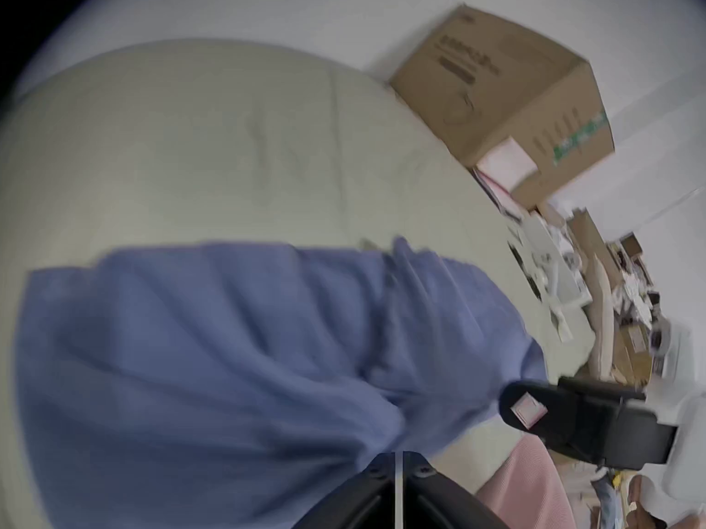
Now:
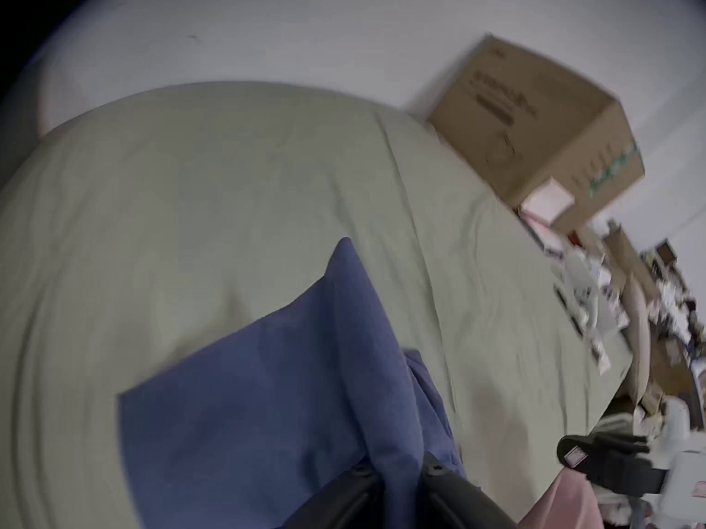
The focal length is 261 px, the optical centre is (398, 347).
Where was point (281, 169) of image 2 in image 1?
out of view
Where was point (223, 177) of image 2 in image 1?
out of view
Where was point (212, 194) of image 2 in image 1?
out of view
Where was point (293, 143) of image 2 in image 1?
out of view
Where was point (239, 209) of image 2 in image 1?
out of view
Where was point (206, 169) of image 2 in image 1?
out of view
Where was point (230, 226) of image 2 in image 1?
out of view
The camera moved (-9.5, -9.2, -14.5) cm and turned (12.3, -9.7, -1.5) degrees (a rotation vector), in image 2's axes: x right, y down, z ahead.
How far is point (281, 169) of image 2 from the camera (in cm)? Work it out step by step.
In image 1: out of view, so can't triangulate
Estimated depth: about 36.9 cm
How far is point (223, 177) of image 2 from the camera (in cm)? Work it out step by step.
In image 1: out of view, so can't triangulate
Estimated depth: about 29.9 cm
